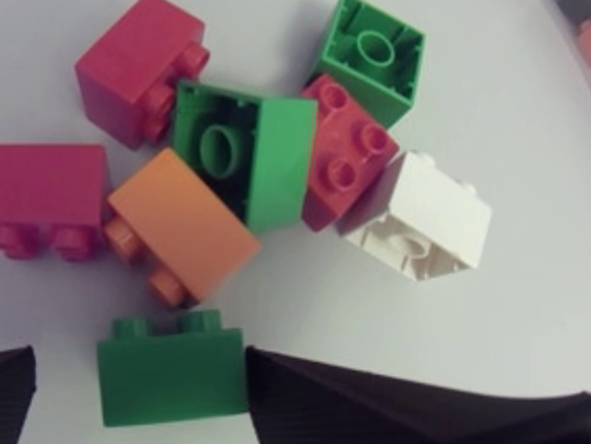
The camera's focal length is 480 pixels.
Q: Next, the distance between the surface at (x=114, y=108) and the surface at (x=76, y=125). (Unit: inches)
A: 1.0 inches
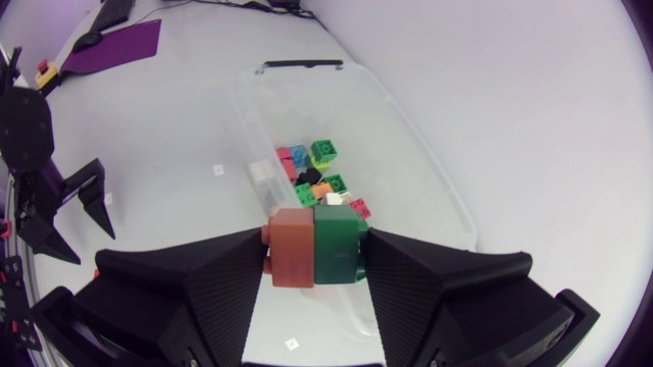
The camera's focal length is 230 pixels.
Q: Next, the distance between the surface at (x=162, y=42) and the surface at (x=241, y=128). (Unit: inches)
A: 15.6 inches
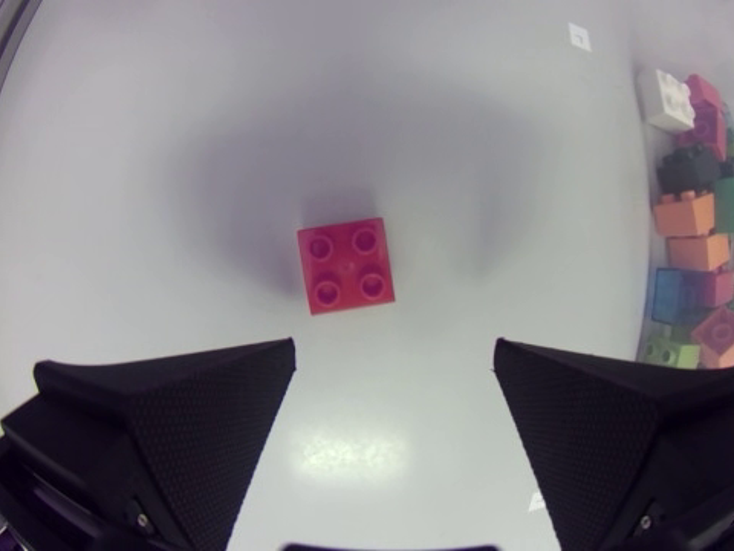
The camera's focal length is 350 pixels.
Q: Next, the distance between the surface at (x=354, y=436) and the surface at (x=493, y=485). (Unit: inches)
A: 3.3 inches
